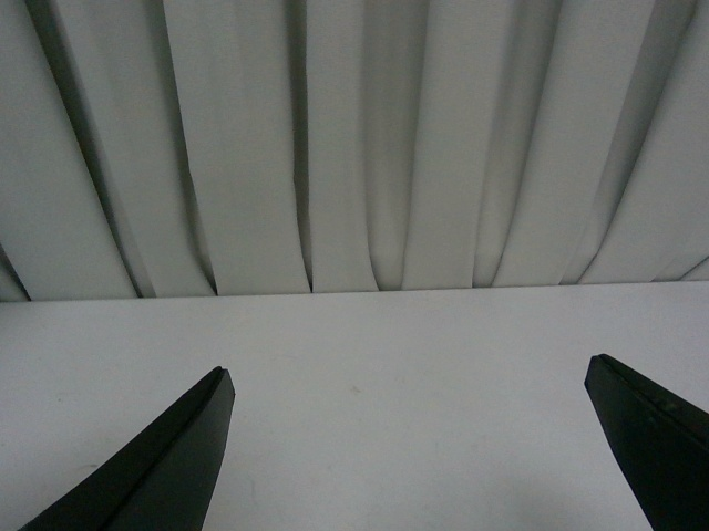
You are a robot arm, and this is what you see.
Please compare the surface at (115, 398) and the surface at (320, 511) and say which is nearer to the camera. Answer in a sentence. -> In the depth comparison of the surface at (115, 398) and the surface at (320, 511), the closer one is the surface at (320, 511).
Please compare the surface at (167, 235) and the surface at (34, 52) and say which is nearer to the camera. Answer in a sentence. -> In the depth comparison of the surface at (167, 235) and the surface at (34, 52), the closer one is the surface at (34, 52).
depth from camera for the surface at (69, 159)
Round it. Answer in a sentence. -> The distance from the camera to the surface at (69, 159) is 0.47 m.
Judging from the image, how far is the surface at (115, 398) from the surface at (34, 52)? Round it. Answer in a sentence. -> The actual distance between the surface at (115, 398) and the surface at (34, 52) is close to 0.34 m.
Say the depth of the surface at (319, 113). Round it. Answer in a sentence. -> In camera coordinates, the surface at (319, 113) has a depth of 0.43 m.
How far apart are the surface at (69, 159) and the surface at (167, 235) in real space, point to point? Round it. Answer in a sentence. -> The Euclidean distance from the surface at (69, 159) to the surface at (167, 235) measures 0.13 m.
Length of the straight line joining the surface at (319, 113) and the surface at (301, 425)? Round it. Answer in a sentence. -> The Euclidean distance from the surface at (319, 113) to the surface at (301, 425) measures 0.30 m.
Find the distance between the surface at (301, 425) and the camera. Round it. Answer in a sentence. -> Looking through the camera, the surface at (301, 425) is about 0.41 m away.
